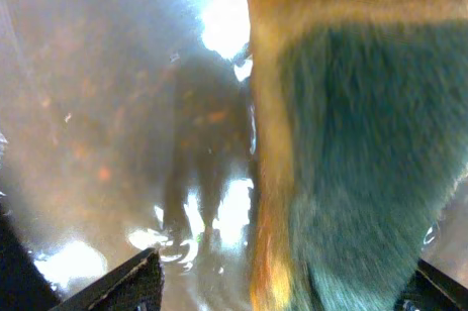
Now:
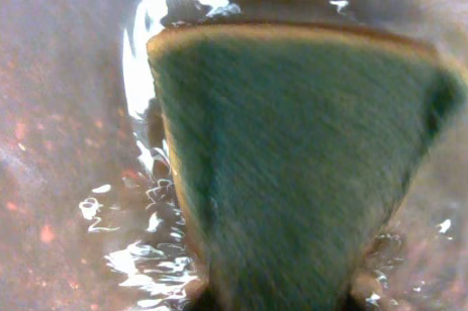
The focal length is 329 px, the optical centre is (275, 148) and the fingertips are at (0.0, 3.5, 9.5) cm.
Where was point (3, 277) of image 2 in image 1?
[63, 207]
